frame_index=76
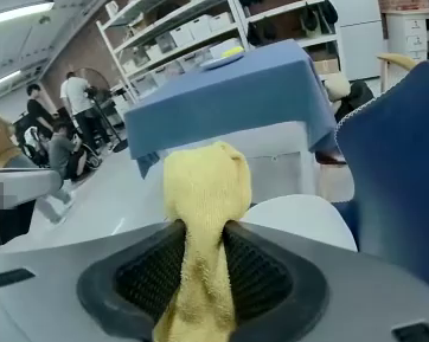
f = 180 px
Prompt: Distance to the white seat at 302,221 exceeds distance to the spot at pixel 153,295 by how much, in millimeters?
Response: 378

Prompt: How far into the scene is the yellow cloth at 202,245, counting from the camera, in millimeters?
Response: 110

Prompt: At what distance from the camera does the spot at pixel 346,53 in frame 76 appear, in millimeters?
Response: 1486

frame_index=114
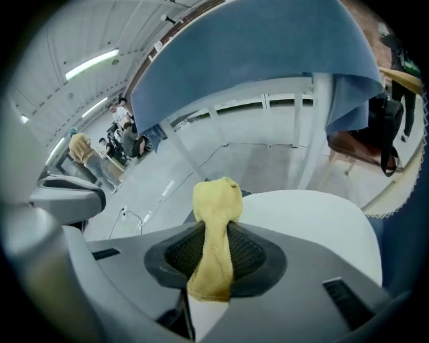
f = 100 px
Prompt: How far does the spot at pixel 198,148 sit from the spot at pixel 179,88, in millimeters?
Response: 1120

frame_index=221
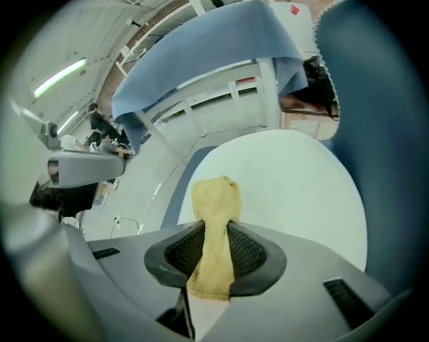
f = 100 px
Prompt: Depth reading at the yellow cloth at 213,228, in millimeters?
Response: 100

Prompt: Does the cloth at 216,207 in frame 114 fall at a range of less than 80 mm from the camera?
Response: no

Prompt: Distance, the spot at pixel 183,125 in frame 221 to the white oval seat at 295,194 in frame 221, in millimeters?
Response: 1916

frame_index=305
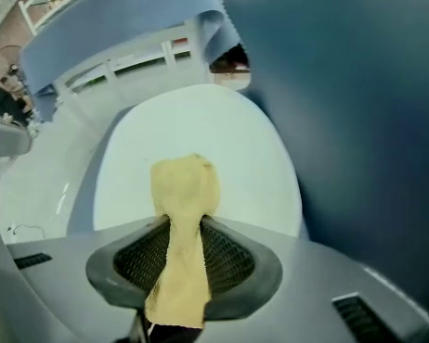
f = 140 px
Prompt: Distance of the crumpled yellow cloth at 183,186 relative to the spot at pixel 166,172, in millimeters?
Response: 20

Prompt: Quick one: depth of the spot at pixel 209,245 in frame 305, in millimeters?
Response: 105

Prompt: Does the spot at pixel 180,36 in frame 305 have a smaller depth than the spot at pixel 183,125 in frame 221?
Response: yes

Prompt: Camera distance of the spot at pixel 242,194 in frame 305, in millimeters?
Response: 171

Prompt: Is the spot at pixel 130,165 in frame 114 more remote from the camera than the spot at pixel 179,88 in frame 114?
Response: yes

